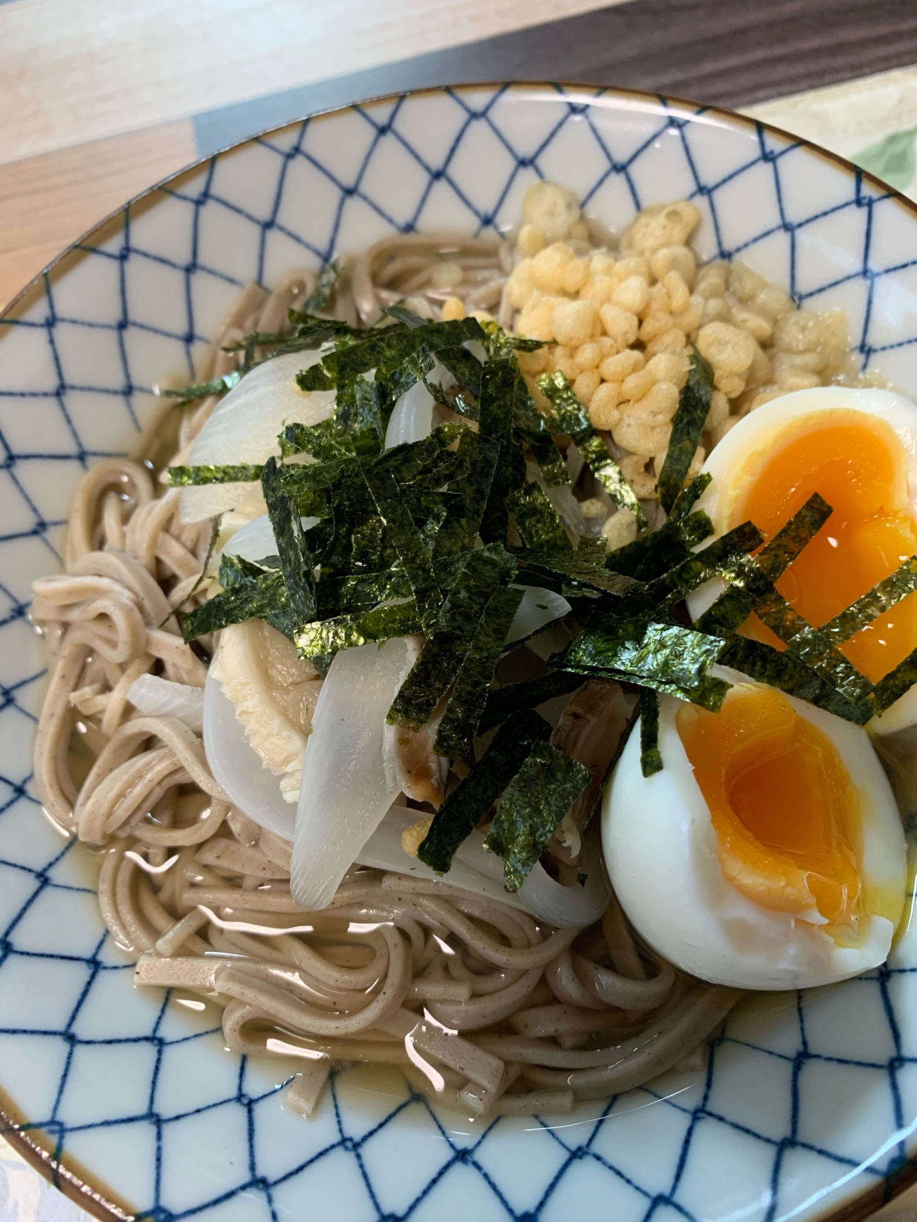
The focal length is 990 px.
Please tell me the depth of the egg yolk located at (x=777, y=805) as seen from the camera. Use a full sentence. Seen from the camera, the egg yolk located at (x=777, y=805) lies at a depth of 15.5 centimetres.
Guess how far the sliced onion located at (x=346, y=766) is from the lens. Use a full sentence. The sliced onion located at (x=346, y=766) appears at a camera distance of 15.6 centimetres.
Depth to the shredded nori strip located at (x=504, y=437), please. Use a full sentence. The depth of the shredded nori strip located at (x=504, y=437) is 17.2 centimetres.
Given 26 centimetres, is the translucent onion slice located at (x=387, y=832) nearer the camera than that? Yep
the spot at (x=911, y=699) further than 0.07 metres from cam Yep
